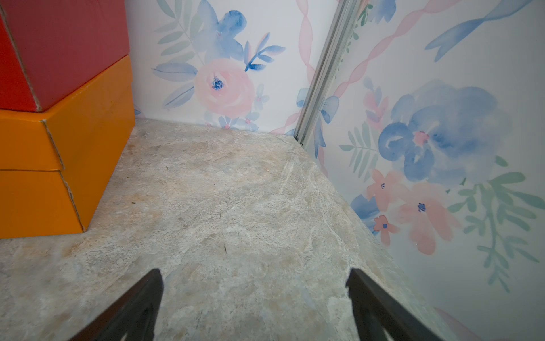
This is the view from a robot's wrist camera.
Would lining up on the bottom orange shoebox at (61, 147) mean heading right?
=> No.
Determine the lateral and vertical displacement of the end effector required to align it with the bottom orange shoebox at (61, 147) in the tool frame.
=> The gripper should go 159mm left and 36mm up.
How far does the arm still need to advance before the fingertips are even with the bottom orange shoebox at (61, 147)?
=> 80mm or so.
